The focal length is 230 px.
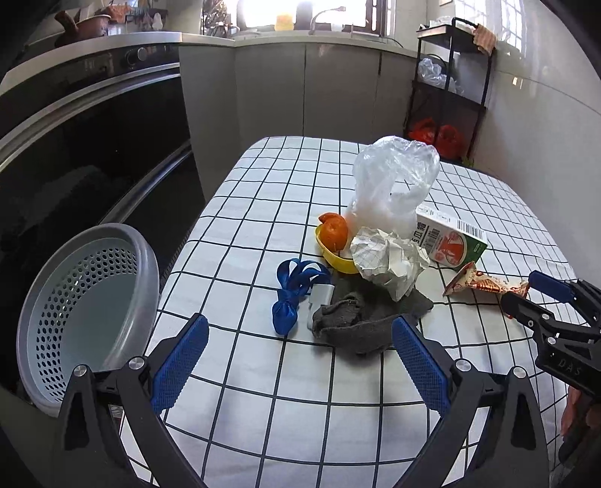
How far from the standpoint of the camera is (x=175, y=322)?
17.6 centimetres

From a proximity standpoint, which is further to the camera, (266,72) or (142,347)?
(266,72)

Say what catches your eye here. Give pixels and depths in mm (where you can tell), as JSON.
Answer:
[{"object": "grey cloth", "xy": [361, 323], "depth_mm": 142}, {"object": "basket", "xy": [90, 300]}, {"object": "checked table", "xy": [286, 413], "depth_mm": 132}]

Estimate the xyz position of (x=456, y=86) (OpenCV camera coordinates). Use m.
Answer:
(0.632, -0.670, 0.588)

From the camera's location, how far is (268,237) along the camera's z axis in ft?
0.84

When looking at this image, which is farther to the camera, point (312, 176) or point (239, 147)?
point (239, 147)

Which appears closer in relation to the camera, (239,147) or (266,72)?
(266,72)

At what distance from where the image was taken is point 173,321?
6.96 inches

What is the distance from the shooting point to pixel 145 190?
1.689ft

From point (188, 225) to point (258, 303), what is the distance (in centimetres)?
71.0

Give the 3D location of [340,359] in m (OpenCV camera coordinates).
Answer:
(0.031, 0.083, 0.162)

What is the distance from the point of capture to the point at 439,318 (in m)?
0.18

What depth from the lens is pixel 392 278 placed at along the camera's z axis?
0.502ft

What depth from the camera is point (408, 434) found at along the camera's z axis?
0.11 metres

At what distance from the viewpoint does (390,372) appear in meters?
0.15

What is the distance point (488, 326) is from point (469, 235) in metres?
0.10

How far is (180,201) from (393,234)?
73.9cm

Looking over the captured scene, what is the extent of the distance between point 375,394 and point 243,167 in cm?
38.6
